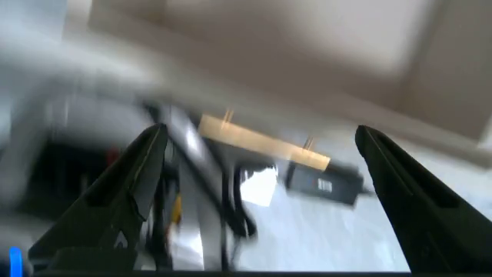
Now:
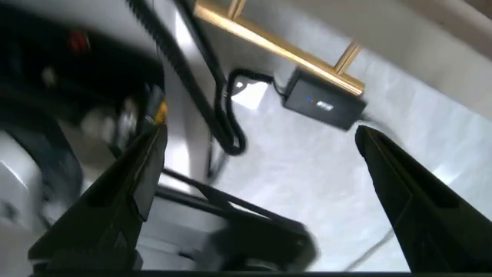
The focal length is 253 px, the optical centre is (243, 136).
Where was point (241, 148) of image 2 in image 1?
[251, 231]
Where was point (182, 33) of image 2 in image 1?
[193, 142]
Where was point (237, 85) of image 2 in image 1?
[244, 173]
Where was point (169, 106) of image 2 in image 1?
[184, 201]
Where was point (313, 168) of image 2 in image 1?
[330, 250]
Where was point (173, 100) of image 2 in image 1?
[187, 197]
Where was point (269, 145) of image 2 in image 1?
[281, 231]
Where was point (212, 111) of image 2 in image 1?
[221, 200]
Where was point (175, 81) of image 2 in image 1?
[188, 177]
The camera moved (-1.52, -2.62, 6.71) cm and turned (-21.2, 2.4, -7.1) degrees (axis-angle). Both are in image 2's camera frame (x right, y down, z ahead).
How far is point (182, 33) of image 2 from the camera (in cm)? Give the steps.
Match in image 1: (193, 142)
Lens distortion: small
Corrected for the turn = (193, 142) rotated by (21.2, -2.4, 7.1) degrees = (184, 37)
Shift in y = 37 - 33 = 4 px, too small to triangulate
Depth ≈ 37.1 cm
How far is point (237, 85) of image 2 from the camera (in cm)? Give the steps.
Match in image 1: (244, 173)
Lens distortion: small
Corrected for the turn = (244, 173) rotated by (21.2, -2.4, 7.1) degrees = (235, 78)
Shift in y = 78 - 85 = -7 px, too small to triangulate
Depth ≈ 63.6 cm
